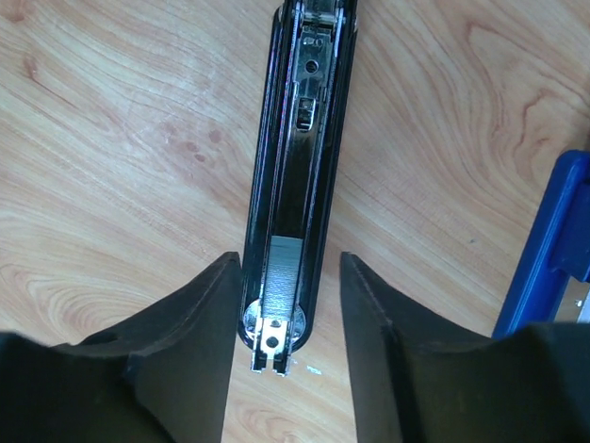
the blue stapler seen at (588, 208) distance from viewpoint (inches): 6.2
left/right shift for the staple strip seen at (282, 260) (inches): 0.1 right
fingertip distance (the loose black stapler seen at (300, 105)) (inches): 2.3
the blue stapler seen at (588, 208) left-right offset (inches): 4.9 right
depth to the staple strip seen at (282, 260) (inches): 6.0
